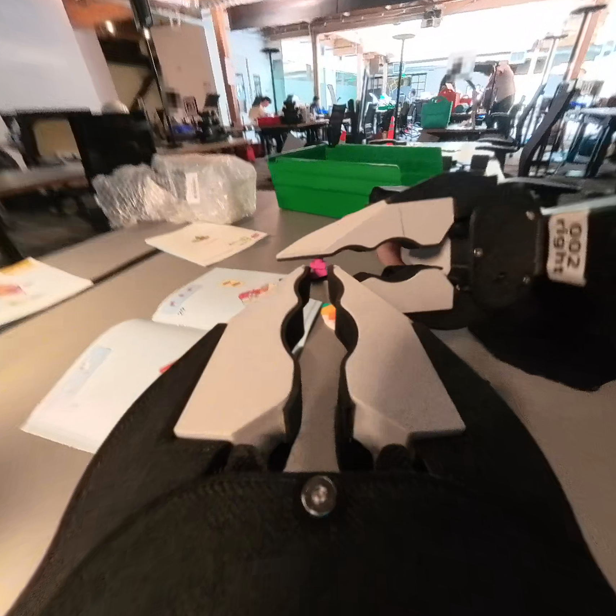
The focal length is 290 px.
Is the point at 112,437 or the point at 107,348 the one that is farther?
the point at 107,348

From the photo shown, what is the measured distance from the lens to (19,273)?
1.427 ft

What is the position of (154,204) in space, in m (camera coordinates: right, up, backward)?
(-0.289, 0.199, -0.563)

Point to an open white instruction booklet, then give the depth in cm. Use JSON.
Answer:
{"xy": [127, 359], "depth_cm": 24.6}

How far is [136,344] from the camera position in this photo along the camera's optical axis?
0.259 m

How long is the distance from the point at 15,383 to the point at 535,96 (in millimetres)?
4782

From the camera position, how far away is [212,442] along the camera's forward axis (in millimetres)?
64

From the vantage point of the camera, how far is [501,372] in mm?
223

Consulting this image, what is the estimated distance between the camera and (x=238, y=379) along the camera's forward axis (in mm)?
78

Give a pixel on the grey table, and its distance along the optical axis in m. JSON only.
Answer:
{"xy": [575, 438], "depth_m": 0.175}

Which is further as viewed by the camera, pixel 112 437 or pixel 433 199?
pixel 433 199

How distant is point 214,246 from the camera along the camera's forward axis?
469 millimetres

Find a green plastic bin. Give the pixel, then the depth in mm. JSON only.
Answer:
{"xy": [336, 184], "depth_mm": 497}

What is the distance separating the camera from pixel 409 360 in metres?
0.081

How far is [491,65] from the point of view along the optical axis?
3693mm

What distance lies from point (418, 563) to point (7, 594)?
0.687 ft

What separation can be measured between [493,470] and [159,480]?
2.57 inches

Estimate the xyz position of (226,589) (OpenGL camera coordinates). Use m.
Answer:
(-0.011, -0.039, -0.042)

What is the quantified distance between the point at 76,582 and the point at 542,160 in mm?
5841

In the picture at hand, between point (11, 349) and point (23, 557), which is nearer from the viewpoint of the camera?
point (23, 557)
